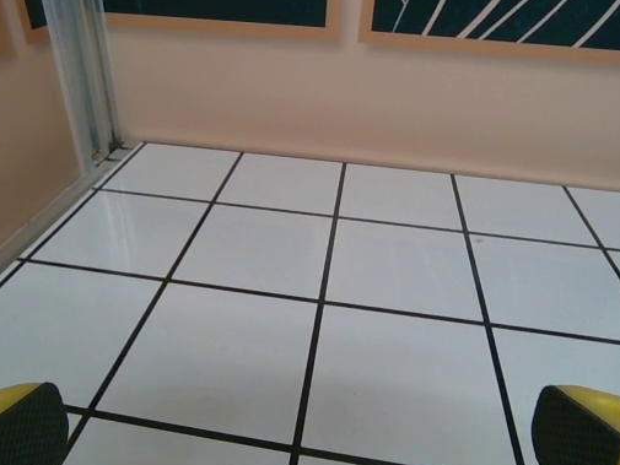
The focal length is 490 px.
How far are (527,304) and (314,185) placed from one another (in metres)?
0.194

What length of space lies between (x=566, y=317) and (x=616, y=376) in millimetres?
45

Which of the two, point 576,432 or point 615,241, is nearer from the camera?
point 576,432

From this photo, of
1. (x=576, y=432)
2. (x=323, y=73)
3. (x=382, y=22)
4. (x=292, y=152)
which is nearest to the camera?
(x=576, y=432)

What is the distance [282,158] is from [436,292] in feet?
0.701

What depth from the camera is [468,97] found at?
0.456m

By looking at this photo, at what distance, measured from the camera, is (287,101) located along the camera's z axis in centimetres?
48.3

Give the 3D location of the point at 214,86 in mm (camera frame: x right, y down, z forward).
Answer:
(-97, -147, 485)

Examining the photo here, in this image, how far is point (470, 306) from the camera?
30.4 cm

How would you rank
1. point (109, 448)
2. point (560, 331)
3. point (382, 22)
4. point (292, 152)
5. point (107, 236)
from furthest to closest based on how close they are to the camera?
point (292, 152) > point (382, 22) > point (107, 236) > point (560, 331) > point (109, 448)

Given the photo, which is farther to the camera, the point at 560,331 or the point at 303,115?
the point at 303,115

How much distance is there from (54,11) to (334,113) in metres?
0.273

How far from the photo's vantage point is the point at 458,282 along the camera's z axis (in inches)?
12.68

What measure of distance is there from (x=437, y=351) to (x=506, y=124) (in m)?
0.281

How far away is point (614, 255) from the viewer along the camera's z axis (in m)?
0.358

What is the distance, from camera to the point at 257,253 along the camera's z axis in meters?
0.337

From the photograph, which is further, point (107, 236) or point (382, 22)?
point (382, 22)

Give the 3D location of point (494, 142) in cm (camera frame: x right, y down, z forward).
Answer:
(17.8, -8.7, 47.6)

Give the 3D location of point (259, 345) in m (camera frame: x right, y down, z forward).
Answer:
(-0.028, 0.062, 0.267)

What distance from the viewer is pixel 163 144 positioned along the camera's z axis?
0.528m

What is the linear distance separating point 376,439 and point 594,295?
0.190 metres

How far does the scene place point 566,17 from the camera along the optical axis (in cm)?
41.1

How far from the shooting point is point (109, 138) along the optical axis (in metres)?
0.511
